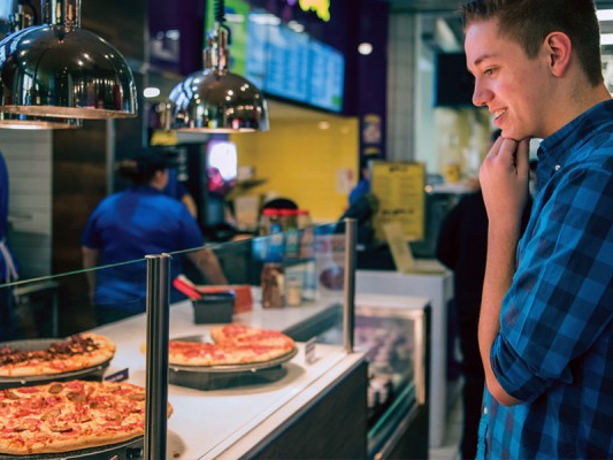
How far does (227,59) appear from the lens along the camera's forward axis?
9.43ft

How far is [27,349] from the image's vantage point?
2207 mm

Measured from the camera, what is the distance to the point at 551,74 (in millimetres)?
1462

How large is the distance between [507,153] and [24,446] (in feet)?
3.85

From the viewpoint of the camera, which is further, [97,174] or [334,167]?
[334,167]

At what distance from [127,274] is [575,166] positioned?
3.11 ft

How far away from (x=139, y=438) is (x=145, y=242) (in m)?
2.49

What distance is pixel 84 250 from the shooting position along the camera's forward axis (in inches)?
170

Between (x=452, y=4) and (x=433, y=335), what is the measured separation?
551cm

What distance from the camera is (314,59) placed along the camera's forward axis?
8524mm

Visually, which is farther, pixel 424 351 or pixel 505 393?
pixel 424 351

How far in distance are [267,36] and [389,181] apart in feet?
6.50

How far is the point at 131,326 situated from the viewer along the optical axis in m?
2.00

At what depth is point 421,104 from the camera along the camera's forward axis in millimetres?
10750

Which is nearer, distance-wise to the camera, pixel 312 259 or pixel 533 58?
pixel 533 58

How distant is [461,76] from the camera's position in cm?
958

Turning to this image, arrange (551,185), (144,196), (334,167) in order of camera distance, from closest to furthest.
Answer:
1. (551,185)
2. (144,196)
3. (334,167)

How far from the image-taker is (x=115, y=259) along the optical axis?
13.8ft

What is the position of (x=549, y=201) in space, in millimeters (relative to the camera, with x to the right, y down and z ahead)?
(428, -50, 1388)

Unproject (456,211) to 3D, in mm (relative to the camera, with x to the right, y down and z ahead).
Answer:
(854, -108, 4489)

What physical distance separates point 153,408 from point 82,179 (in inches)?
134

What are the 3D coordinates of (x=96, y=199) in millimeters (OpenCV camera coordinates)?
(-1301, -188, 4845)

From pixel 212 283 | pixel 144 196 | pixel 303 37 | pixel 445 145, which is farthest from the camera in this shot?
pixel 445 145
